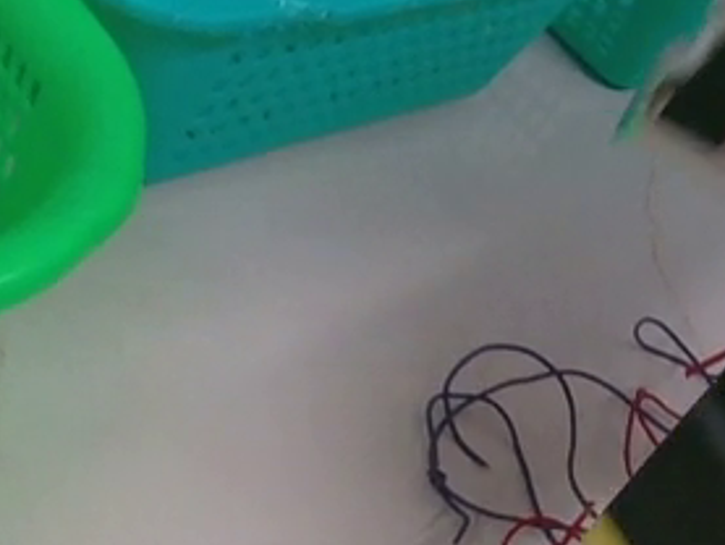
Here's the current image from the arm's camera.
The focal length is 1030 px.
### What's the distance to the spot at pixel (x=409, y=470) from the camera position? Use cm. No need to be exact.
32 cm

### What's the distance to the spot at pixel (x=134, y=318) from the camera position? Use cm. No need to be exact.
33 cm

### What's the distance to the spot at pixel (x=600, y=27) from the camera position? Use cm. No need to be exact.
50 cm

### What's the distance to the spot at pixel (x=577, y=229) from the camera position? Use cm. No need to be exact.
44 cm

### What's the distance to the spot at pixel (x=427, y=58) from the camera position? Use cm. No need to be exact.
39 cm

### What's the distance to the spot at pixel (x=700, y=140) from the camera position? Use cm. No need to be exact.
23 cm

